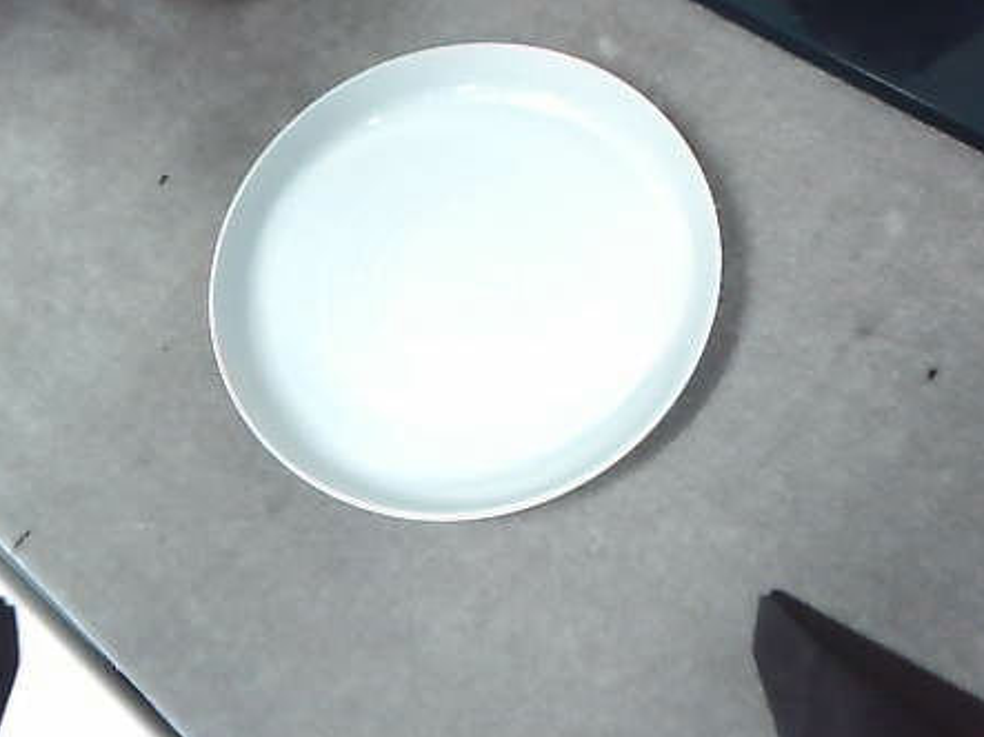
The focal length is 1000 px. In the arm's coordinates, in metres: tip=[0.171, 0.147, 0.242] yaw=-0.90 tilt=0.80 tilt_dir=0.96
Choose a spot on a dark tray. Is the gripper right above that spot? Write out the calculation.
Dark tray: at (962, 38)
Going straight down, the gripper lands at: (575, 731)
Error right in the image ≈ 0.150 m
Error up in the image ≈ 0.231 m
Image right, in the arm's axes = (cos(yaw), sin(yaw)) = (cos(-0.90), sin(-0.90)) = (0.622, -0.783)
Image up, in the arm's axes = (-sin(yaw), cos(yaw)) = (0.783, 0.622)
Move = error right · image right + error up · image up = 0.150 · (0.622, -0.783) + 0.231 · (0.783, 0.622) = (0.274, 0.026) m
New position = tip + move = (0.171, 0.147) + (0.274, 0.026) = (0.445, 0.173) m
Distance to move = √(0.274² + 0.026²) = 0.275 m
Lined up (within 0.02 m)? 0.275 ≥ 0.02, so no
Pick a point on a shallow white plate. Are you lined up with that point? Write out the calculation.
Shallow white plate: at (465, 276)
Going straight down, the gripper lands at: (575, 731)
Error right in the image ≈ -0.030 m
Error up in the image ≈ 0.160 m
Image right, in the arm's axes = (cos(yaw), sin(yaw)) = (cos(-0.90), sin(-0.90)) = (0.622, -0.783)
Image up, in the arm's axes = (-sin(yaw), cos(yaw)) = (0.783, 0.622)
Move = error right · image right + error up · image up = -0.030 · (0.622, -0.783) + 0.160 · (0.783, 0.622) = (0.107, 0.123) m
New position = tip + move = (0.171, 0.147) + (0.107, 0.123) = (0.278, 0.270) m
Distance to move = √(0.107² + 0.123²) = 0.163 m
Lined up (within 0.02 m)? 0.163 ≥ 0.02, so no
